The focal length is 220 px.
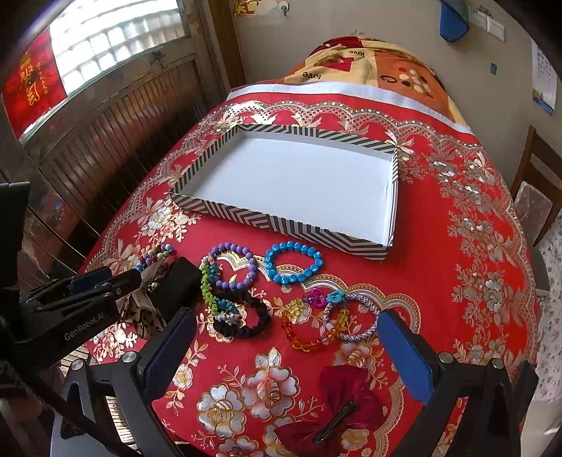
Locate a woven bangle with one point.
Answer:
[351,316]

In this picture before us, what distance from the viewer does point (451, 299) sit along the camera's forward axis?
0.676ft

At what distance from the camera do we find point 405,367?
0.242ft

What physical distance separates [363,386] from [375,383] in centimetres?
2.4

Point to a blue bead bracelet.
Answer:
(293, 262)

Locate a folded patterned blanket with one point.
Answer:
(369, 67)

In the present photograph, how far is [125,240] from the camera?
32.2 cm

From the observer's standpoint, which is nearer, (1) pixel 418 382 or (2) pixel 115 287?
(1) pixel 418 382

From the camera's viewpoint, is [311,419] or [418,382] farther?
[311,419]

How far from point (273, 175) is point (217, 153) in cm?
13.5

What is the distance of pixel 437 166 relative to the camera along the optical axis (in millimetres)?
334

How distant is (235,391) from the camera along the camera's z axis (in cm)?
18.8

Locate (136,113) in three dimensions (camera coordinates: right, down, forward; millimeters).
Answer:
(-414, -386, 417)

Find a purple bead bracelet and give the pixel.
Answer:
[234,264]

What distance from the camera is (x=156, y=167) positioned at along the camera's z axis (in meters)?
0.44

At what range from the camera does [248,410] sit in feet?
0.58

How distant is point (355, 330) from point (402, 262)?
0.347ft

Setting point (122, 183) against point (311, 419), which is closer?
point (311, 419)

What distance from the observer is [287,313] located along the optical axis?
22.8 centimetres

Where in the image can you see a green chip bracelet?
(208, 295)

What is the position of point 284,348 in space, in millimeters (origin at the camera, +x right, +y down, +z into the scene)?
(2, 102, 209)

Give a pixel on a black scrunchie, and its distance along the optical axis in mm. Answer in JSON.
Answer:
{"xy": [246, 316], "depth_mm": 232}

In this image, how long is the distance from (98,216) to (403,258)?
0.67 meters
